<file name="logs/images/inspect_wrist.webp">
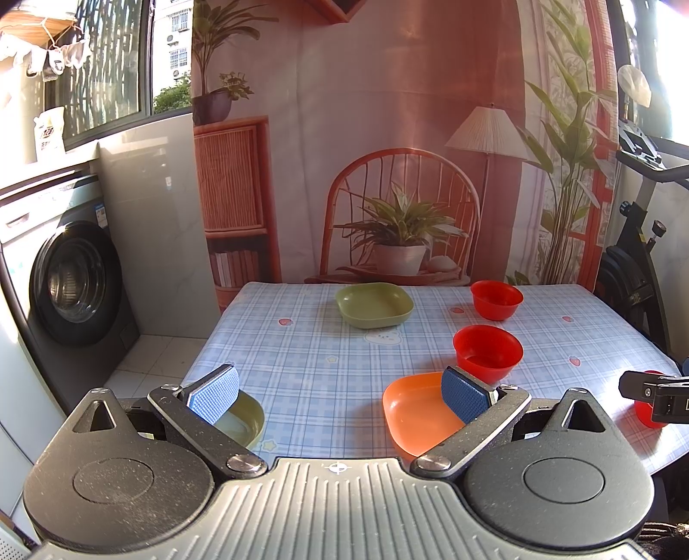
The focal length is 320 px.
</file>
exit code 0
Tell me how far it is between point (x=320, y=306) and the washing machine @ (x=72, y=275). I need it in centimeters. about 105.9 centimetres
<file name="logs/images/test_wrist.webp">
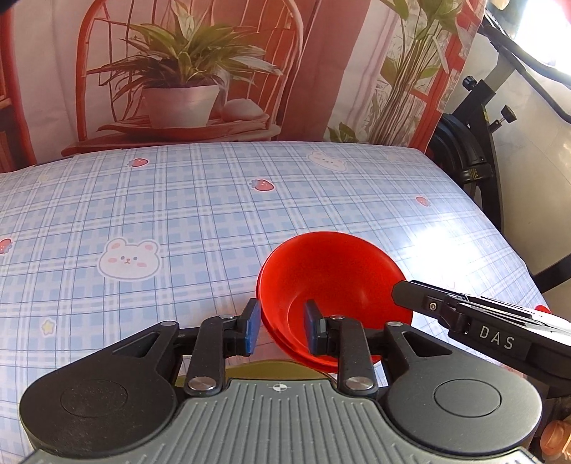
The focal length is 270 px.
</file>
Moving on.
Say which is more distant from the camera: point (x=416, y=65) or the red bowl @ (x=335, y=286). point (x=416, y=65)
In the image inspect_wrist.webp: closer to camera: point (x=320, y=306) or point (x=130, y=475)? point (x=130, y=475)
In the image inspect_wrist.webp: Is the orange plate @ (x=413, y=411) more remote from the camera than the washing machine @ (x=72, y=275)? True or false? false
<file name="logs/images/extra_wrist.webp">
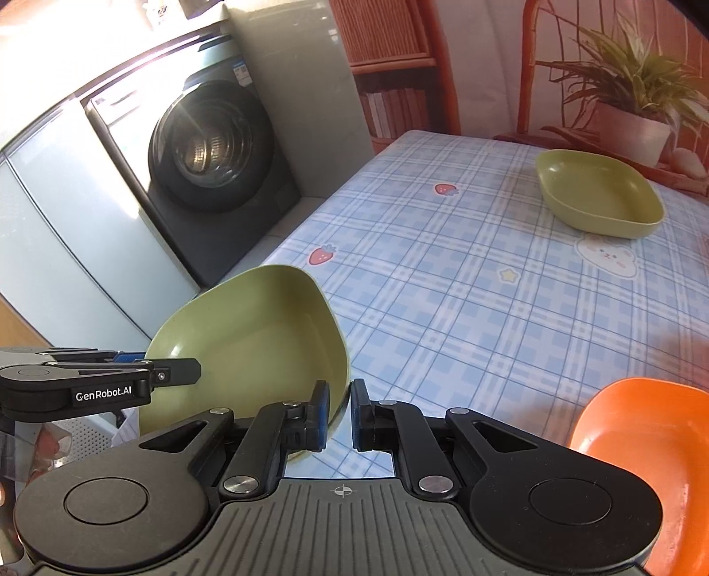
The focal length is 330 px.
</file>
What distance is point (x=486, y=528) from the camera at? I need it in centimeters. about 4.2 centimetres
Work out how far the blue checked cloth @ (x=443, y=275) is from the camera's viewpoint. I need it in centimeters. about 26.0 centimetres
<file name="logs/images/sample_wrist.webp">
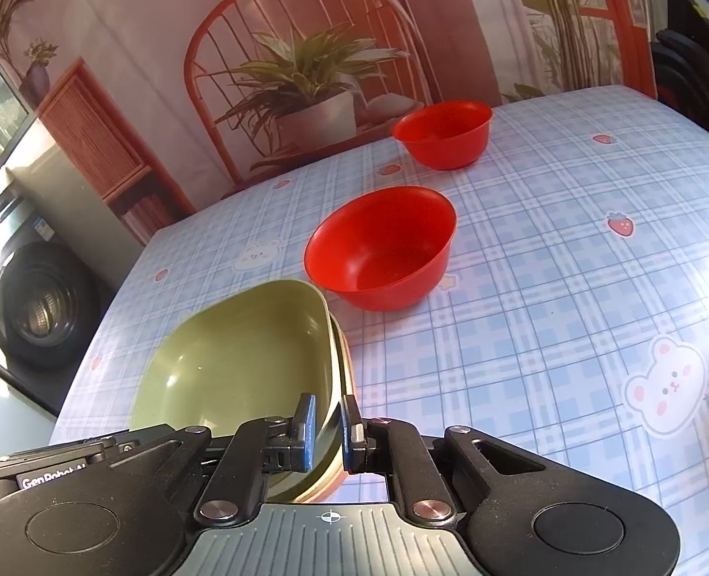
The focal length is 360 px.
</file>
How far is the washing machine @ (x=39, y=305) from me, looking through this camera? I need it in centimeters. about 94.7 centimetres
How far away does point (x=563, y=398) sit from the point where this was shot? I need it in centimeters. about 17.5 centimetres
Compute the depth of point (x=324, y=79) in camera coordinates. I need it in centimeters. about 53.5 centimetres
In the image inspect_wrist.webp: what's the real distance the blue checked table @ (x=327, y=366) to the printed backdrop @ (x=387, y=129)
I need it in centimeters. about 54.7 centimetres
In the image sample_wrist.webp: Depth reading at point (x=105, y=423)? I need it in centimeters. about 30.4 centimetres
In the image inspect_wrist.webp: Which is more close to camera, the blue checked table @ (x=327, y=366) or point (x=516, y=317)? the blue checked table @ (x=327, y=366)
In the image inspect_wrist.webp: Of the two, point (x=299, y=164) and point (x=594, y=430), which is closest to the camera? point (x=594, y=430)
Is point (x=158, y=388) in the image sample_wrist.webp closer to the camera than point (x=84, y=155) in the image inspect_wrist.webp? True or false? true
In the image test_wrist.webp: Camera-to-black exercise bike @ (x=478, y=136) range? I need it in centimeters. about 61.4 centimetres
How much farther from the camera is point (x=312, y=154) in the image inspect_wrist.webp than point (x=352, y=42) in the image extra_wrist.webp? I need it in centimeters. 25.1 centimetres
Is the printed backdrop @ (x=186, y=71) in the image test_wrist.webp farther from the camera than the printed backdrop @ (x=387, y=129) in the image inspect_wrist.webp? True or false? false
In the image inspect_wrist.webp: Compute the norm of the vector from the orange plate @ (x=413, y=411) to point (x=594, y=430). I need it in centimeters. about 36.1 centimetres
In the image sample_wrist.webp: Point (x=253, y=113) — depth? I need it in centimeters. about 57.2 centimetres
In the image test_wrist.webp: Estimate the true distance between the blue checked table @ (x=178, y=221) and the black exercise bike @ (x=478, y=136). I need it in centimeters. about 86.0 centimetres
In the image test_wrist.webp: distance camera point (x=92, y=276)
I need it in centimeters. about 20.6 centimetres
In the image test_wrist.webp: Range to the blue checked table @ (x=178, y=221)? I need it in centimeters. about 27.1 centimetres
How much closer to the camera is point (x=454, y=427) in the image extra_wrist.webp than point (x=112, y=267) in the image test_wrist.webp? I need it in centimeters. 13.8 centimetres
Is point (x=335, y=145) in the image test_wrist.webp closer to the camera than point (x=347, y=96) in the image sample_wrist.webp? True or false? true
